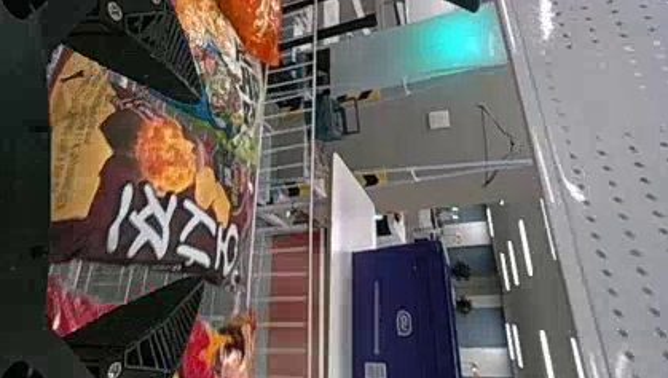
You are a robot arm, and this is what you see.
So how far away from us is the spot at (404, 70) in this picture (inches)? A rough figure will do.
95 in
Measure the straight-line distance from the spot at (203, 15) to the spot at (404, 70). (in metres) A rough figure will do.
2.24 m
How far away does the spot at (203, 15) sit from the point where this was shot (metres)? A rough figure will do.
0.37 m
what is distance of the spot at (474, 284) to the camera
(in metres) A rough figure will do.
11.44 m
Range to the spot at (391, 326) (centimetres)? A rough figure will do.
112 cm
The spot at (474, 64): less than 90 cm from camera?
nope
